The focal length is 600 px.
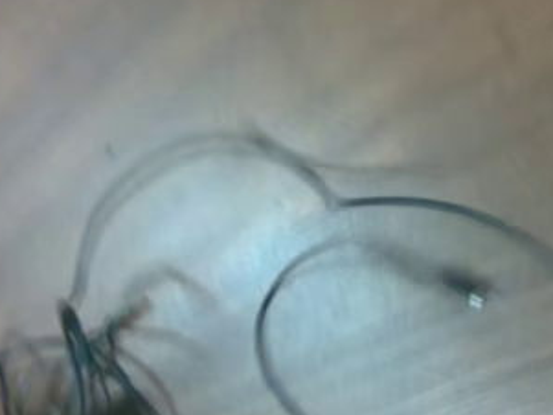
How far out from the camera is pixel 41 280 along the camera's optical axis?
19.34 inches

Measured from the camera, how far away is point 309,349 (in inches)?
14.07

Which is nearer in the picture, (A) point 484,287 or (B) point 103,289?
(A) point 484,287

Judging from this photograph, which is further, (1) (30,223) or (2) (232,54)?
(1) (30,223)

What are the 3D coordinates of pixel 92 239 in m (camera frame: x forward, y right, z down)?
(0.452, -0.127, 0.023)

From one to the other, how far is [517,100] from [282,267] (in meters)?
0.167

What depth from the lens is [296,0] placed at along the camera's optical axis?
0.330 metres

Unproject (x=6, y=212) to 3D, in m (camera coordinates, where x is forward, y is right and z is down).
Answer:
(0.504, -0.206, 0.003)

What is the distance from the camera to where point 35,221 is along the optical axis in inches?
19.11

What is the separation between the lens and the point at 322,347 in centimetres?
35.2

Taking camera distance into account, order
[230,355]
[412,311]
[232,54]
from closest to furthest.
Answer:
[412,311] → [232,54] → [230,355]

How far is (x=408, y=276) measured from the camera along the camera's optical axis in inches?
12.32

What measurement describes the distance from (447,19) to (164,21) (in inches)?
7.27

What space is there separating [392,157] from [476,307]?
9.0cm

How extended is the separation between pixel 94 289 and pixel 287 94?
217 mm

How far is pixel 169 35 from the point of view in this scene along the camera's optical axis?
15.13 inches

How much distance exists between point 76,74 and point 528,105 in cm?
30.9

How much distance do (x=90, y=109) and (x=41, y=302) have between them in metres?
0.162

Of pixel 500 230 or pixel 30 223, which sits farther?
pixel 30 223

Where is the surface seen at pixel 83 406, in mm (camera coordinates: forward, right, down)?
(486, -144, 152)

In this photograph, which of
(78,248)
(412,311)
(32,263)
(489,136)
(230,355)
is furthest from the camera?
(32,263)

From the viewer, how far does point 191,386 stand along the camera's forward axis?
0.417m

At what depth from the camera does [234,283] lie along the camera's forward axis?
38.3 cm
